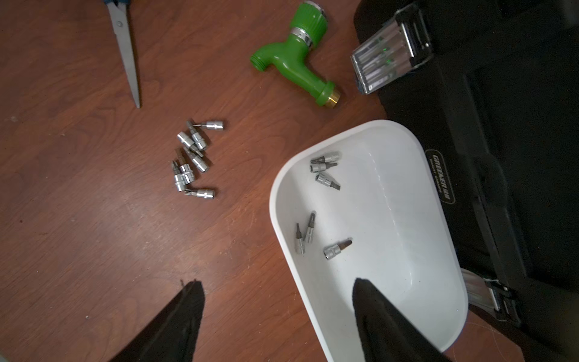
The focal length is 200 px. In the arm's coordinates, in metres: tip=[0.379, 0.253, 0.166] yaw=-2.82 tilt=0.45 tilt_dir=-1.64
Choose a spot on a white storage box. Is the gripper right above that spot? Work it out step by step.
White storage box: at (391, 225)
Going straight down, the gripper lands at: (258, 215)
Gap right in the image ≈ 0.174 m
Gap up in the image ≈ -0.016 m
Image right, in the arm's axes = (cos(yaw), sin(yaw)) = (cos(-2.82), sin(-2.82)) = (-0.949, -0.316)
Image up, in the arm's axes = (-sin(yaw), cos(yaw)) = (0.316, -0.949)
Move = gap right × image right + gap up × image up = 0.174 × (-0.949, -0.316) + (-0.016) × (0.316, -0.949) = (-0.170, -0.040) m
Target = tip + move = (0.379, 0.253) + (-0.170, -0.040) = (0.209, 0.213) m
Length of the move = √((-0.170)² + (-0.040)²) = 0.175 m
Lined up (within 0.02 m)? 0.175 ≥ 0.02, so no
